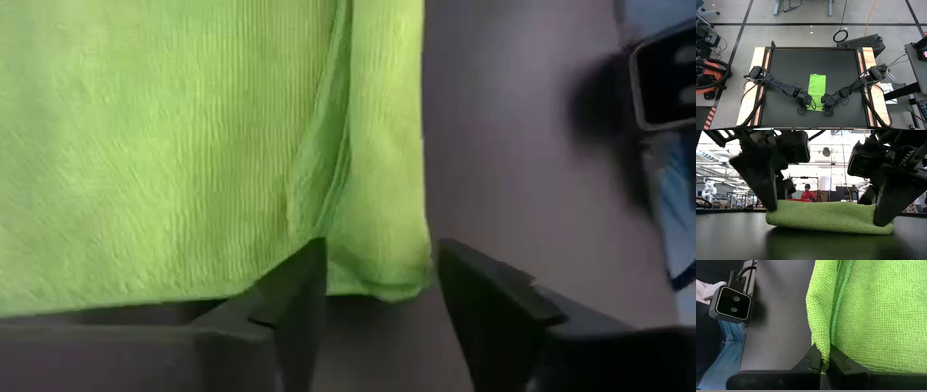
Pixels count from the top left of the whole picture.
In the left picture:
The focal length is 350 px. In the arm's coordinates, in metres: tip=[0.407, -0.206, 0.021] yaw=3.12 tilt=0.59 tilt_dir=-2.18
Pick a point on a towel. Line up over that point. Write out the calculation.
Towel: at (163, 153)
Spot straight below the gripper: (383, 261)
Error right in the image ≈ -0.066 m
Error up in the image ≈ 0.034 m
Image right, in the arm's axes = (cos(yaw), sin(yaw)) = (cos(3.12), sin(3.12)) = (-1.000, 0.022)
Image up, in the arm's axes = (-sin(yaw), cos(yaw)) = (-0.022, -1.000)
Move = error right × image right + error up × image up = -0.066 × (-1.000, 0.022) + 0.034 × (-0.022, -1.000) = (0.065, -0.035) m
Target = tip + move = (0.407, -0.206) + (0.065, -0.035) = (0.472, -0.241) m
Length of the move = √(0.065² + (-0.035)²) = 0.074 m
Lined up to begin with (within 0.02 m)? 0.074 ≥ 0.02, so no
